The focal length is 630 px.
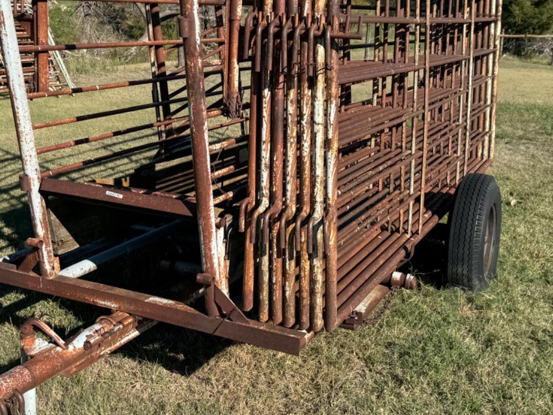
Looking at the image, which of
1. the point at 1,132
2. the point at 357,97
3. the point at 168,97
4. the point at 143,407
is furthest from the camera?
the point at 357,97

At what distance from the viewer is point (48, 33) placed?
3.46m

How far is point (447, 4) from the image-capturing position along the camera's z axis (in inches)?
194

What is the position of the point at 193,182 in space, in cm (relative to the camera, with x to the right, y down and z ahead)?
(-53, -16, 405)

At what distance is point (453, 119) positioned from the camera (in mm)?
4870

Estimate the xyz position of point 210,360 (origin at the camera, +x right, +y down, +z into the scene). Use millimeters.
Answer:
(-364, 824, 3518)

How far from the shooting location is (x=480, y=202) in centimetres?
397

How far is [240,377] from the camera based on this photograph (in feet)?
11.1

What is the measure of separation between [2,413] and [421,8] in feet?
14.8

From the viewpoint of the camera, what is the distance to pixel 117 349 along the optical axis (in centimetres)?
328

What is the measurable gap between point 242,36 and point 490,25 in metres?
3.80

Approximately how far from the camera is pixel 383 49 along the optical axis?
4.22 m

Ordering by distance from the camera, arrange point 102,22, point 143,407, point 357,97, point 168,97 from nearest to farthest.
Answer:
point 143,407
point 168,97
point 357,97
point 102,22

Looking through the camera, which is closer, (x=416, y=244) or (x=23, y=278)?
(x=23, y=278)

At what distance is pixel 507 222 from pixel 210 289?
3.96 meters

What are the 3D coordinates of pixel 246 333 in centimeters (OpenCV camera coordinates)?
(-12, 50, 260)

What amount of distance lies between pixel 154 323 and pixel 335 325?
3.01ft

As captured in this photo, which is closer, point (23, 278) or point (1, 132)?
point (23, 278)

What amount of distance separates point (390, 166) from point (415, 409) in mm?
1200

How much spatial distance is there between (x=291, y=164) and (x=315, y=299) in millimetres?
547

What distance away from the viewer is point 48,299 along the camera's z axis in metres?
4.23

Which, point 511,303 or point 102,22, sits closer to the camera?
point 511,303

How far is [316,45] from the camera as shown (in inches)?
92.1
